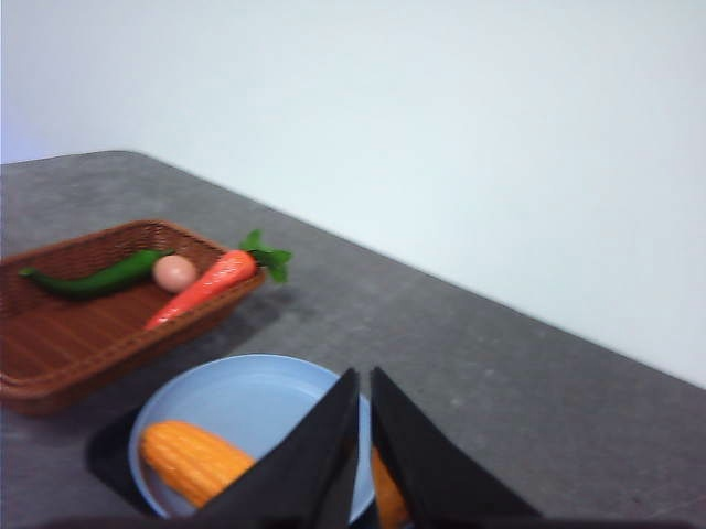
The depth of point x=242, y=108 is 89 cm.
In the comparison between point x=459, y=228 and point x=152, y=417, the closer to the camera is point x=152, y=417.
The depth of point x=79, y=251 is 55 cm.
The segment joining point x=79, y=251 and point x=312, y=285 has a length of 29 cm.
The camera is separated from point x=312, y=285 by 70 cm.
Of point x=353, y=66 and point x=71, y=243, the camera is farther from point x=353, y=66.
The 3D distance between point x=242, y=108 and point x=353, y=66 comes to 24 cm.
